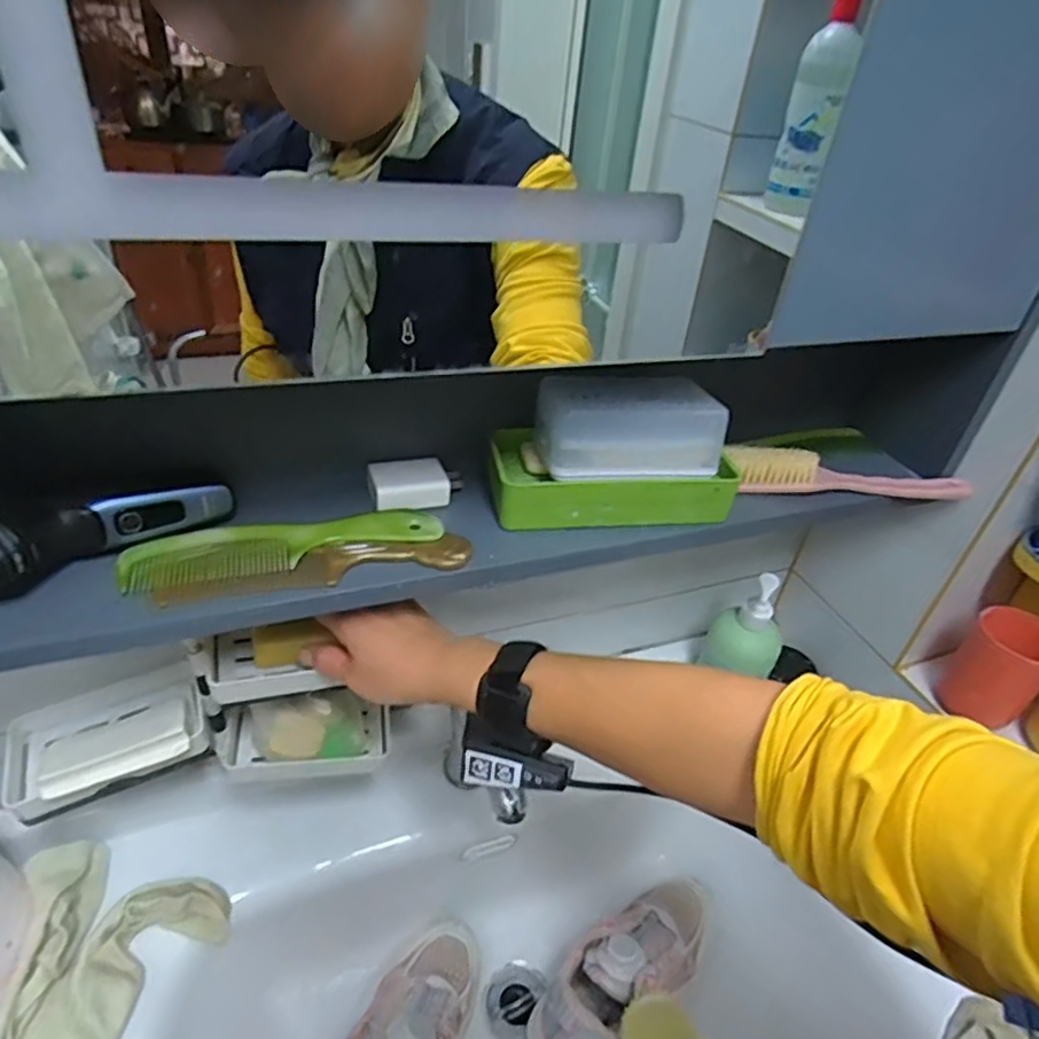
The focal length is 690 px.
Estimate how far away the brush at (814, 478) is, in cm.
57.0
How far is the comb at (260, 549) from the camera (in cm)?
43.9
